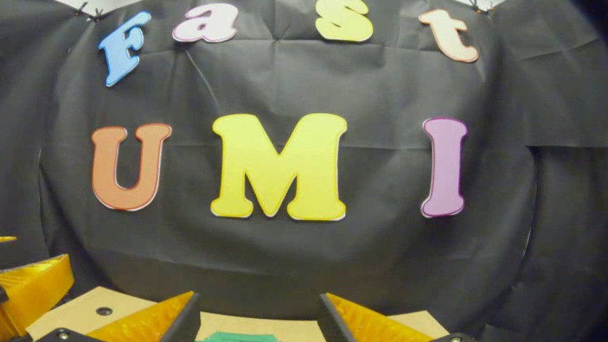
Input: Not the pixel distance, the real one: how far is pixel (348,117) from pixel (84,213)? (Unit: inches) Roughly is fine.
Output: 36 inches.
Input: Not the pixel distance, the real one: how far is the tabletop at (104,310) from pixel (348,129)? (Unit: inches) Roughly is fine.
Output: 36 inches.
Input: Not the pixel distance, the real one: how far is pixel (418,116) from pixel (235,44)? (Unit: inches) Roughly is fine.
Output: 24 inches.
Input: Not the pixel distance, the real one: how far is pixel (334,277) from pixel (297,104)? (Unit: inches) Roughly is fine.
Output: 21 inches.
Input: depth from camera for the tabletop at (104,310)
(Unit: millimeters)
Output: 449 millimeters.
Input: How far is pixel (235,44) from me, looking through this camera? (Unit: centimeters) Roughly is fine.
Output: 72 centimeters.
